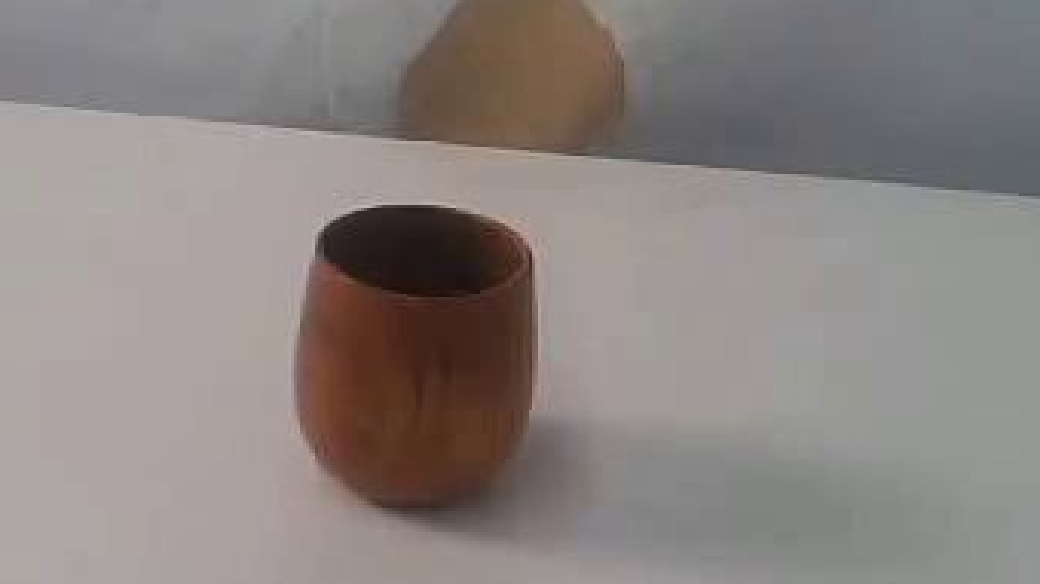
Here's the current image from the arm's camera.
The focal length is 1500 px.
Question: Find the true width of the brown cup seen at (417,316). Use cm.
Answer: 6.9

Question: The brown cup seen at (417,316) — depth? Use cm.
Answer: 42.0

